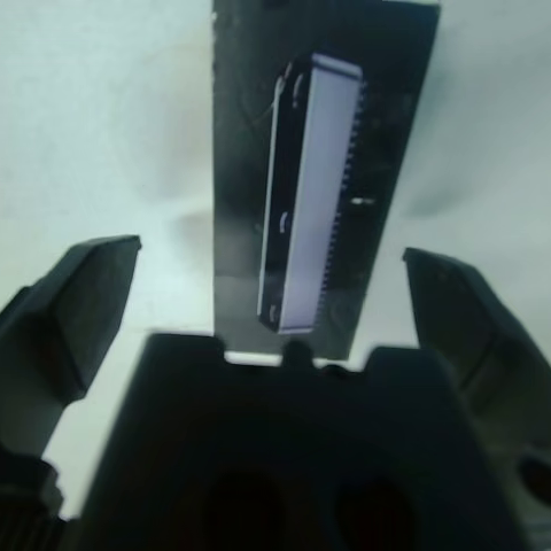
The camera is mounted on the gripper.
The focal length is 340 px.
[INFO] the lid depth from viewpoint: 9.9 cm
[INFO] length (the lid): 8.7 cm
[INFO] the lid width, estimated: 2.2 cm
